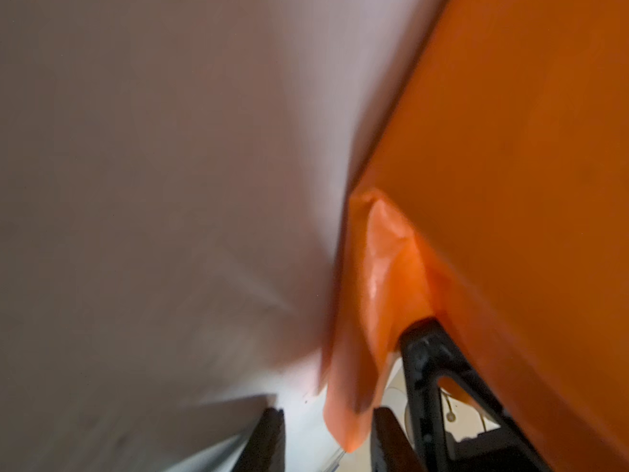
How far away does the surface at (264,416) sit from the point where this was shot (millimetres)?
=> 86
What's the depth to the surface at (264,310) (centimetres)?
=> 6.2
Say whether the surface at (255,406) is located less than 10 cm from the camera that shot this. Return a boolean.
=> true
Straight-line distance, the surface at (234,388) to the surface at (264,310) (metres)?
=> 0.020
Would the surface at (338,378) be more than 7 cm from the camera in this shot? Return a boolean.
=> true
